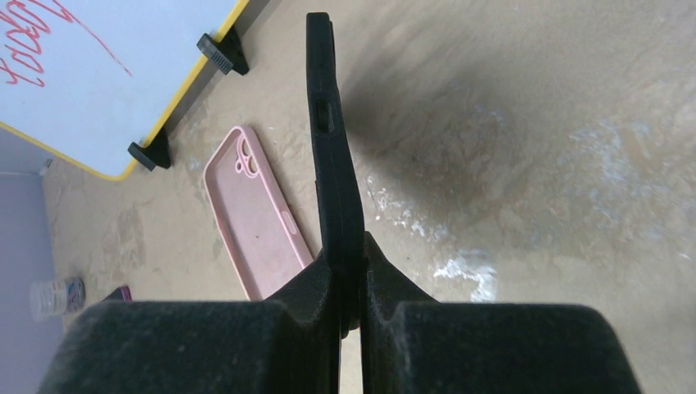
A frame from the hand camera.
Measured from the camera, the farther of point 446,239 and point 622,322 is point 446,239.
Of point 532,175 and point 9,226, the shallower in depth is point 532,175.
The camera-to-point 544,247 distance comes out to 16.5 cm.
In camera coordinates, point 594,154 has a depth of 15.2 cm.
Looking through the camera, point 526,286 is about 17.0 cm away.
